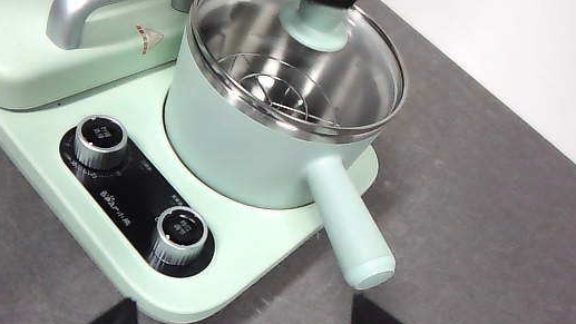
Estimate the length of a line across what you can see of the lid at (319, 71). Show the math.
True span: about 15.4 cm
Edges: (191, 47), (404, 87)
Span in pixels = sqrt((404 - 191)^2 + (87 - 47)^2) = 217 px
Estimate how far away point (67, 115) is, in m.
0.355
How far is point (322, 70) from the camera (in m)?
0.401
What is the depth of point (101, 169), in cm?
33.8
